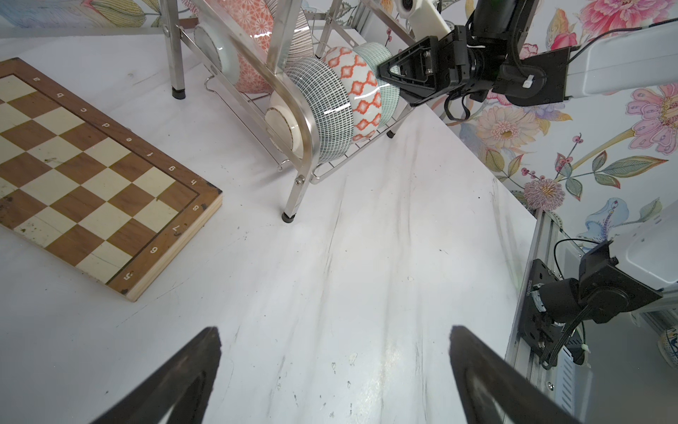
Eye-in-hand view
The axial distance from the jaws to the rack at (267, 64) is 169 millimeters.
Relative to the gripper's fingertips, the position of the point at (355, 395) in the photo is lower.
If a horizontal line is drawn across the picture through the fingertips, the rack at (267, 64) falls above it.
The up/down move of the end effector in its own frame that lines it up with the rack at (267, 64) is 97 millimeters up.
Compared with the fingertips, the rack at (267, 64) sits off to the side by 55 millimeters left.
